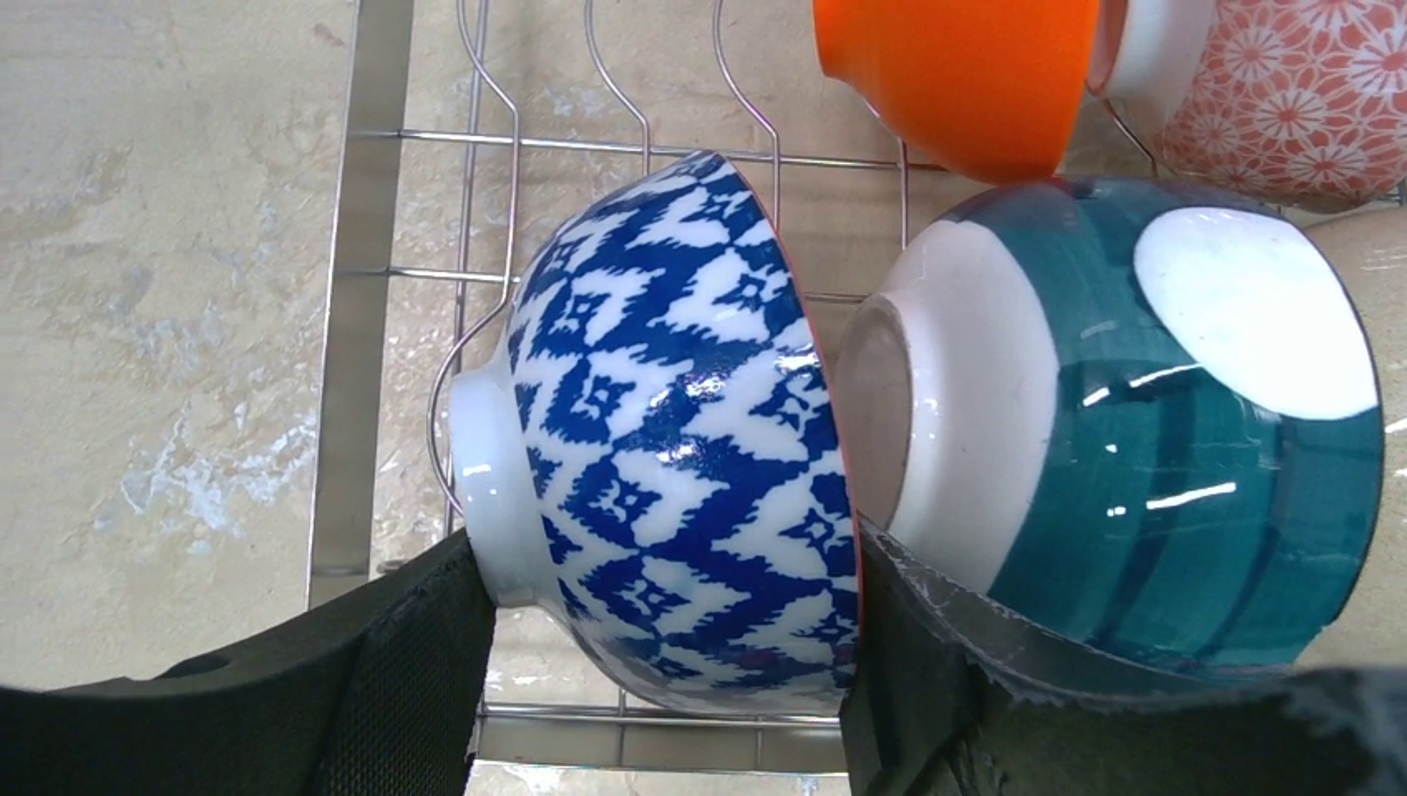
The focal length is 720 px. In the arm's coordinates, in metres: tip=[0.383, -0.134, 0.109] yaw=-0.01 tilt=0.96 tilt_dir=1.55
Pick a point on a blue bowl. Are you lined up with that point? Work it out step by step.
Blue bowl: pixel (662, 430)
Where the gripper would land, going straight down: (677, 525)
Error right in the image ≈ 0.000 m
Error up in the image ≈ 0.014 m
Image right, in the arm's axes = (cos(yaw), sin(yaw)) = (cos(-0.01), sin(-0.01)) = (1.000, -0.010)
Image up, in the arm's axes = (-sin(yaw), cos(yaw)) = (0.010, 1.000)
Move = error right * image right + error up * image up = 0.000 * (1.000, -0.010) + 0.014 * (0.010, 1.000) = (0.000, 0.014) m
Target = tip + move = (0.383, -0.134) + (0.000, 0.014) = (0.383, -0.120) m
Length of the move = sqrt(0.000^2 + 0.014^2) = 0.014 m
Lined up (within 0.02 m)? 0.014 < 0.02, so yes
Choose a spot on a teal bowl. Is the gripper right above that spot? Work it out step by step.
Teal bowl: pixel (1195, 448)
Where the gripper would land, going straight down: (677, 525)
Error right in the image ≈ 0.078 m
Error up in the image ≈ 0.013 m
Image right, in the arm's axes = (cos(yaw), sin(yaw)) = (cos(-0.01), sin(-0.01)) = (1.000, -0.010)
Image up, in the arm's axes = (-sin(yaw), cos(yaw)) = (0.010, 1.000)
Move = error right * image right + error up * image up = 0.078 * (1.000, -0.010) + 0.013 * (0.010, 1.000) = (0.078, 0.012) m
Target = tip + move = (0.383, -0.134) + (0.078, 0.012) = (0.461, -0.122) m
Length of the move = sqrt(0.078^2 + 0.012^2) = 0.079 m
Lined up (within 0.02 m)? 0.079 >= 0.02, so no
